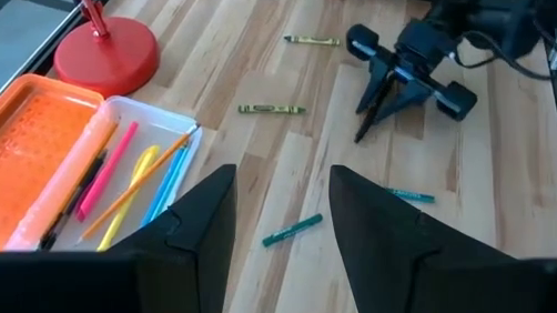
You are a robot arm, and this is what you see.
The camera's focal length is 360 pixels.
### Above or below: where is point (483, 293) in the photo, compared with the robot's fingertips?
below

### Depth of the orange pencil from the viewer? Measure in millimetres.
453

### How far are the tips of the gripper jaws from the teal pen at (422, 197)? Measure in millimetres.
379

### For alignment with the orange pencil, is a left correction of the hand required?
yes

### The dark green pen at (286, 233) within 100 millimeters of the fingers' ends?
no

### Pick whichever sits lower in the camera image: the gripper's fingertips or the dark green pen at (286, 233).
the dark green pen at (286, 233)

